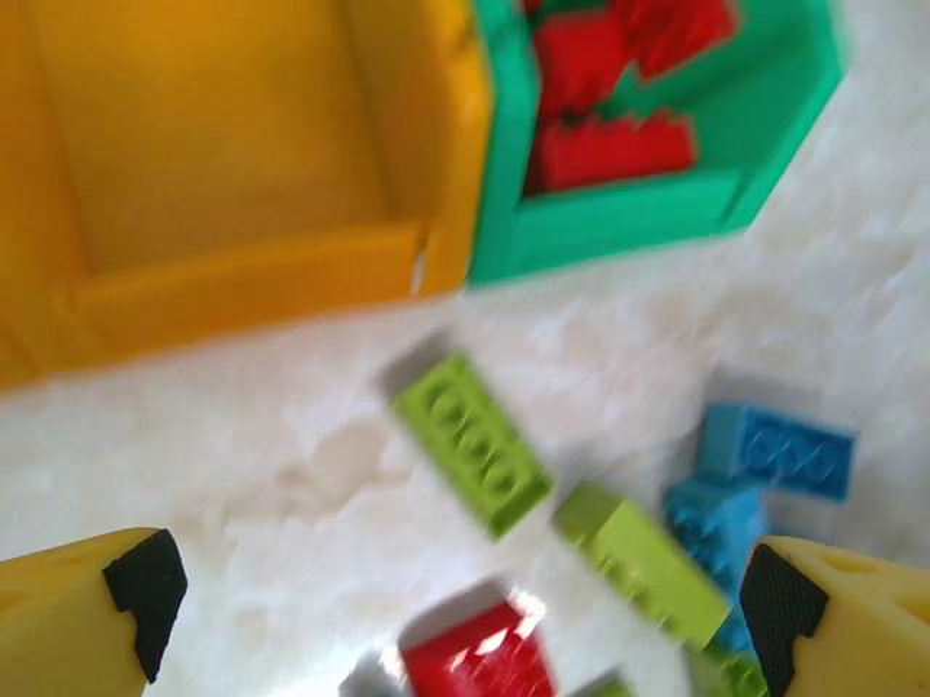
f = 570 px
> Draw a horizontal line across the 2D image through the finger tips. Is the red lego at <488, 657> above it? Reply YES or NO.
NO
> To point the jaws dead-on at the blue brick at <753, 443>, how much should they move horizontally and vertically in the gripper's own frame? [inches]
4.7 in to the right and 2.5 in down
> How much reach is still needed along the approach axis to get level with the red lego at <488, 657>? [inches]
around 2.4 in
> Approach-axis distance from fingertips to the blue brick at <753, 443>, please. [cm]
around 12.3 cm
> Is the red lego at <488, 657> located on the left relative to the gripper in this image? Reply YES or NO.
NO
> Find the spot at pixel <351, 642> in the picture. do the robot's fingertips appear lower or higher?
higher
